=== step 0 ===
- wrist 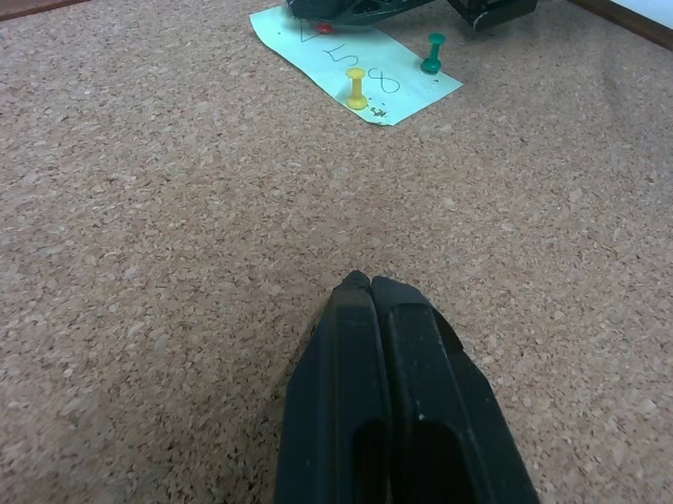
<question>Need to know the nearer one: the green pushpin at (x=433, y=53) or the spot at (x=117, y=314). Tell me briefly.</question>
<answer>The spot at (x=117, y=314) is closer.</answer>
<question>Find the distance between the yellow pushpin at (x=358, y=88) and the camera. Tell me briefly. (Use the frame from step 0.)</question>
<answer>Estimated at 5.7 in.</answer>
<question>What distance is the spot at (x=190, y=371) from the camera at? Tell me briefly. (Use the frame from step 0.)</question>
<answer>Approximately 3.5 in.</answer>
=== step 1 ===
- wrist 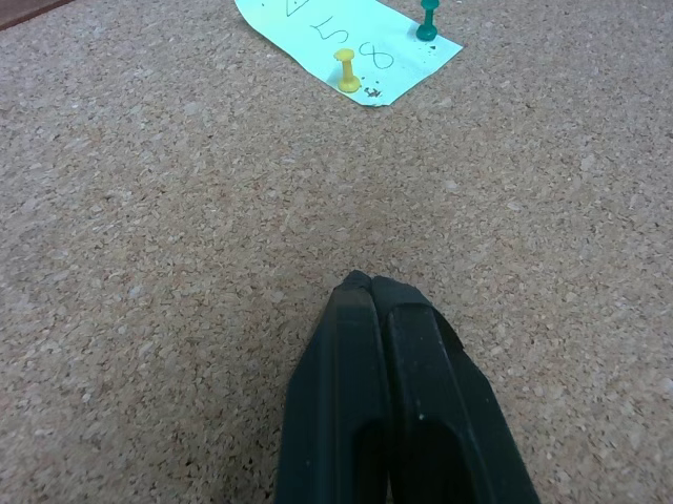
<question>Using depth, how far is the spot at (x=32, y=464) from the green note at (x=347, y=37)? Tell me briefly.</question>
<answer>roughly 6.3 in</answer>
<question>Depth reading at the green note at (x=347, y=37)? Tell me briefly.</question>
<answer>The depth is 6.1 in.</answer>
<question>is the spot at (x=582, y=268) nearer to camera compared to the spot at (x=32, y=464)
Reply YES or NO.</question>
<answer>NO</answer>
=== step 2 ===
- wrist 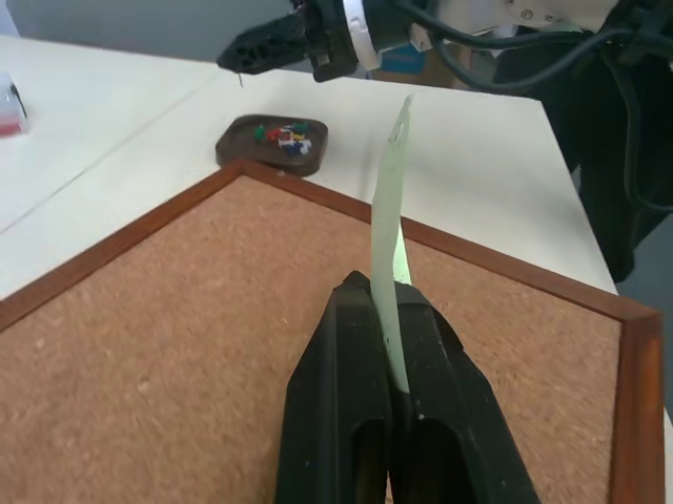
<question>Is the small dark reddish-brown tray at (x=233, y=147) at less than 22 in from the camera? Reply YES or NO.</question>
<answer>YES</answer>
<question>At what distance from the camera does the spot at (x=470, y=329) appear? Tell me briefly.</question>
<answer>That's 8.3 in.</answer>
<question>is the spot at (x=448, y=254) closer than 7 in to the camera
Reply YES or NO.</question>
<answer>NO</answer>
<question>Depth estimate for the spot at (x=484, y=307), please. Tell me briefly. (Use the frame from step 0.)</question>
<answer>The spot at (x=484, y=307) sits about 4.3 in away.</answer>
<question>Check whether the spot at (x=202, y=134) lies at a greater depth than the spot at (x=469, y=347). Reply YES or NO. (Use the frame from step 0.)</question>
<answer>YES</answer>
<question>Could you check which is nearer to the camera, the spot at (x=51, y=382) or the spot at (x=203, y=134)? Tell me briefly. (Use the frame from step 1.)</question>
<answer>the spot at (x=51, y=382)</answer>
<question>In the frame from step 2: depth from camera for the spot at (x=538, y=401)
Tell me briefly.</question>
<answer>I'd estimate 7.1 in.</answer>
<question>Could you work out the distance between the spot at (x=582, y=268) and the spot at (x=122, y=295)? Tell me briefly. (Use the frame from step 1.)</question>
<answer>approx 4.7 in</answer>
